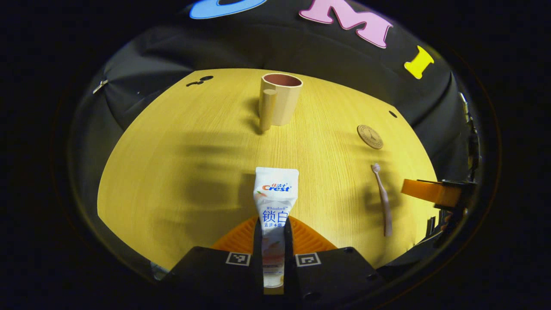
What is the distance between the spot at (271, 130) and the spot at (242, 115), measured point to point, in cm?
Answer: 9.1 centimetres.
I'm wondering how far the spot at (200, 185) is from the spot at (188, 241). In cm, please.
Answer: 11.3 centimetres.
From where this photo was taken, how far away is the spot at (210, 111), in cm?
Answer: 31.4 centimetres.
